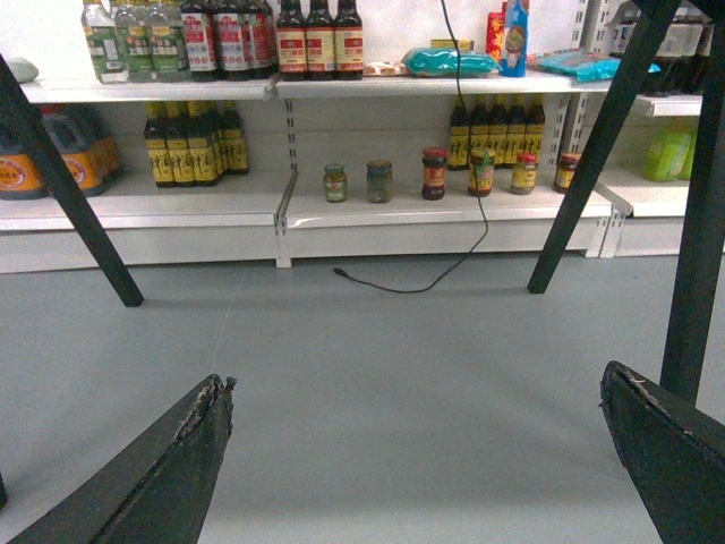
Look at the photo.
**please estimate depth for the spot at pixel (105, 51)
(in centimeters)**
109 cm.

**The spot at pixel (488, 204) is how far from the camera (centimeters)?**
127 cm from the camera.

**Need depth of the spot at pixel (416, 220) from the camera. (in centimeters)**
About 124 cm from the camera.

